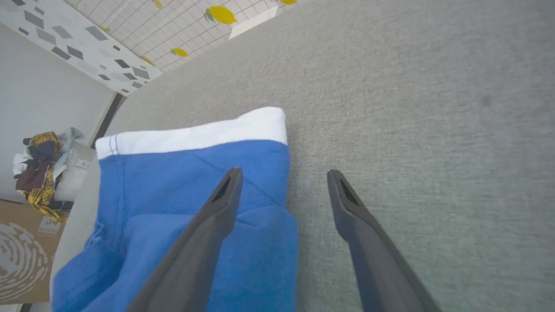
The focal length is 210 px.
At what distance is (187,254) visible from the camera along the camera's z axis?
63mm

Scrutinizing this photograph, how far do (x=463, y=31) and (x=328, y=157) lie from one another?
12.3 cm

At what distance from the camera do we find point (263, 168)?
5.68 inches

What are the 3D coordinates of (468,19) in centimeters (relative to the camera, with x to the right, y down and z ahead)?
(13.1, -9.3, 14.0)

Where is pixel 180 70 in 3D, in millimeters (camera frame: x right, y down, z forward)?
(-181, -157, 399)

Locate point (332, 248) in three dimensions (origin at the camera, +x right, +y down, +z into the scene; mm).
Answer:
(34, 58, 131)

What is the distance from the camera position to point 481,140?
110mm

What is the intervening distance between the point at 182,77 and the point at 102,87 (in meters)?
1.938

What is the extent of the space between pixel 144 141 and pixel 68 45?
1469 millimetres

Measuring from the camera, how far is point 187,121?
286 mm

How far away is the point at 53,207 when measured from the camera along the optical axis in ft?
3.868

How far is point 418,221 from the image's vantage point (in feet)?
0.368

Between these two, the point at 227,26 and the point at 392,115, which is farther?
the point at 227,26

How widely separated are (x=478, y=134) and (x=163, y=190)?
208mm

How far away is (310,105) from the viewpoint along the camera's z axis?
183mm

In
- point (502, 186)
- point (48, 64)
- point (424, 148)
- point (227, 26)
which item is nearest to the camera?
point (502, 186)

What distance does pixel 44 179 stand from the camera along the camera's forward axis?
1080 millimetres

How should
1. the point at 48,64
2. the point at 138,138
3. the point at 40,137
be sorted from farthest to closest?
the point at 48,64 → the point at 40,137 → the point at 138,138

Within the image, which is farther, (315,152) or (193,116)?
(193,116)

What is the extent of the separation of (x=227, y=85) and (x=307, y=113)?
0.138 m

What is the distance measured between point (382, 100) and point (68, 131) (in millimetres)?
1675

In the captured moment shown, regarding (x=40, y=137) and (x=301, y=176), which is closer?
(x=301, y=176)

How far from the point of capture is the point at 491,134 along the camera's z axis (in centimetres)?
10.8
